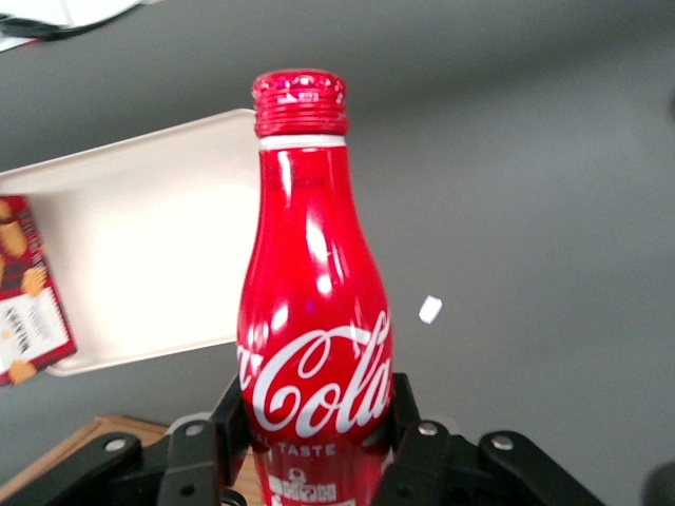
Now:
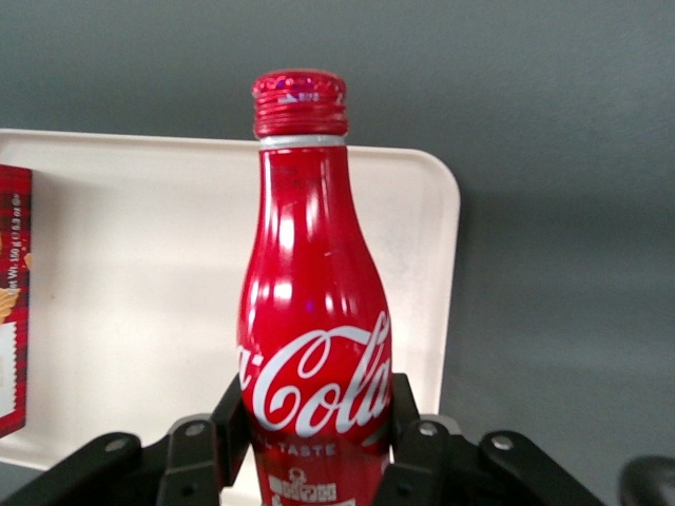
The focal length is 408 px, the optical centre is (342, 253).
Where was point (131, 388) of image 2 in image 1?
[134, 304]
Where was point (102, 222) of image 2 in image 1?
[83, 211]
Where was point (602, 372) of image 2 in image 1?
[384, 202]
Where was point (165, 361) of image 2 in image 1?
[148, 280]
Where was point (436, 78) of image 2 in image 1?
[248, 68]
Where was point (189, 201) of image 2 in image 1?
[131, 181]
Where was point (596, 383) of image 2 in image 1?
[382, 209]
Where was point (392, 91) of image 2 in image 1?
[227, 82]
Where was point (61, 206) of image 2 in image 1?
[53, 209]
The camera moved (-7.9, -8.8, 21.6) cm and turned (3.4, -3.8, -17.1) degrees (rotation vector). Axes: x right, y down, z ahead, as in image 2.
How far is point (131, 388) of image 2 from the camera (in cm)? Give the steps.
Match in image 1: (134, 304)
Lens distortion: small
Corrected for the turn = (134, 304) rotated by (-3.4, 3.8, 17.1) degrees = (157, 268)
Shift in y = 268 - 388 = -120 px
Pixels from centre = 268 - 253 = 15 px
Depth = (focal length · move down - pixels from centre · move ahead) / shift = (408 · (-8.8) - 15 · 21.6) / (-120) = (-3590.4 - 324) / (-120) = -3914.4 / (-120) = 32.6 cm
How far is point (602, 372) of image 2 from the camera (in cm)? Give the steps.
Match in image 1: (384, 202)
Lens distortion: small
Corrected for the turn = (384, 202) rotated by (-3.4, 3.8, 17.1) degrees = (421, 244)
Shift in x = 421 - 602 = -181 px
Pixels from centre = 421 - 342 = 79 px
Depth = (focal length · move right - pixels from centre · move ahead) / shift = (408 · (-7.9) - 79 · 21.6) / (-181) = (-3223.2 - 1706.4) / (-181) = -4929.6 / (-181) = 27.2 cm
